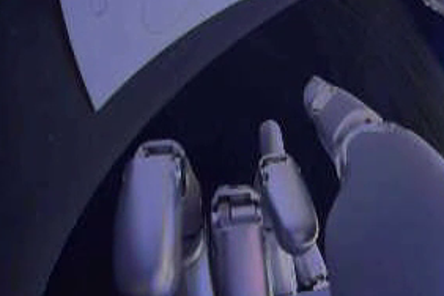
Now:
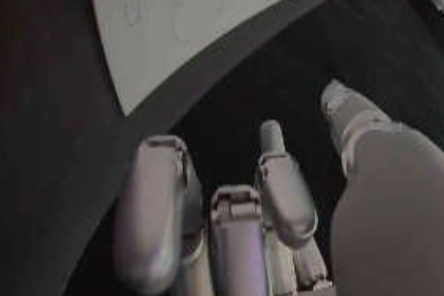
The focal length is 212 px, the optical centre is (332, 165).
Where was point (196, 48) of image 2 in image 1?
[169, 38]
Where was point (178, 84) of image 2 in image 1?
[153, 77]
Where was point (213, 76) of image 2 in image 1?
[191, 69]
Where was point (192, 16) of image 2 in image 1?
[164, 4]
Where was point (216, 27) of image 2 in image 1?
[191, 16]
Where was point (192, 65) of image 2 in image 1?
[167, 56]
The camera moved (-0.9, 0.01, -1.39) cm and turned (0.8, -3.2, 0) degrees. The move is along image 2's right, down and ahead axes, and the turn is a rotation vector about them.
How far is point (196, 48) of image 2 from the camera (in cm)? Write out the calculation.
In image 1: (169, 38)
Lens distortion: too large to triangulate
Estimated depth ≈ 18.5 cm
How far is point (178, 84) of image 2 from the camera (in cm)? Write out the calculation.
In image 1: (153, 77)
Lens distortion: too large to triangulate
Estimated depth ≈ 20.7 cm
